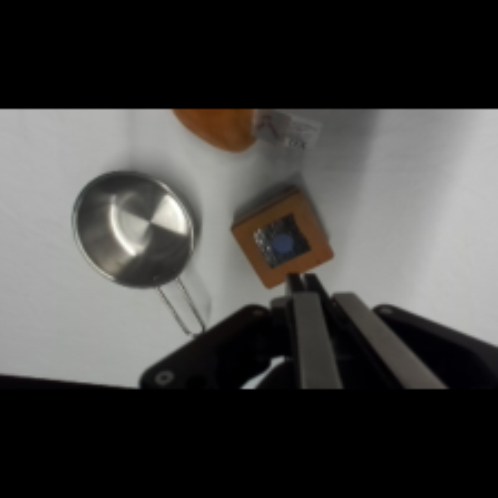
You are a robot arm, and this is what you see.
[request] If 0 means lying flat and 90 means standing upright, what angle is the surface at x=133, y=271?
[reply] roughly 71°
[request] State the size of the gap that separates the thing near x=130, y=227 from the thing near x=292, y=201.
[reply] roughly 1.6 inches
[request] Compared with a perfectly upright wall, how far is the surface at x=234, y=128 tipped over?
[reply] roughly 56°
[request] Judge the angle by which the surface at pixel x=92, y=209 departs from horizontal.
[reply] roughly 79°
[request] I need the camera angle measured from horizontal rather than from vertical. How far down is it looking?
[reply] roughly 71°
